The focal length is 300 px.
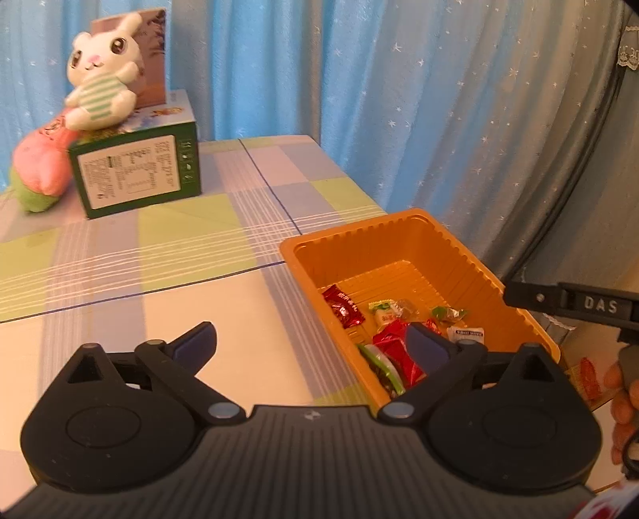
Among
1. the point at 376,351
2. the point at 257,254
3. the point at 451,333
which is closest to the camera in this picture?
the point at 376,351

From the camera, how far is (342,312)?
316 mm

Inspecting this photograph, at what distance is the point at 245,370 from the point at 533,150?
1012 millimetres

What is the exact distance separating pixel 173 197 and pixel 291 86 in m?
0.421

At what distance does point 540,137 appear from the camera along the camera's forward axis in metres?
0.690

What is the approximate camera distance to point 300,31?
53.5 centimetres

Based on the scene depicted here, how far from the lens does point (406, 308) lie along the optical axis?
1.044 ft

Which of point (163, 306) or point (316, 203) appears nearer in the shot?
point (163, 306)

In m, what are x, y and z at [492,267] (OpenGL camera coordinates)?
(0.844, -0.067, -1.209)

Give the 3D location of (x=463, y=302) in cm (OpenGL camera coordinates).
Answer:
(19.1, -6.2, -33.6)

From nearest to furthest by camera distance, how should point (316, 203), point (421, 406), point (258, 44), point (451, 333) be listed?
point (421, 406) < point (451, 333) < point (316, 203) < point (258, 44)

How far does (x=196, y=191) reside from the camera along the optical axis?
44.9 centimetres

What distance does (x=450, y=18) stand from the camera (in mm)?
534

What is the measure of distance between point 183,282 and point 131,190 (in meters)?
0.190

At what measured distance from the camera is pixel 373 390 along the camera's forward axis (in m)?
0.203

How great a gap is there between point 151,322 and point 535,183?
1.303 m

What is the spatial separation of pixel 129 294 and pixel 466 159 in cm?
98.8

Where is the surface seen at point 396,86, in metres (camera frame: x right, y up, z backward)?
(0.219, 0.427, -0.662)

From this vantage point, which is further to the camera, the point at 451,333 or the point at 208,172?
the point at 208,172

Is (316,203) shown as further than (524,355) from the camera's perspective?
Yes

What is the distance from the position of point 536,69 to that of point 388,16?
507 mm

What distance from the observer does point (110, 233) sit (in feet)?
1.205

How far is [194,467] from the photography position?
4.1 centimetres
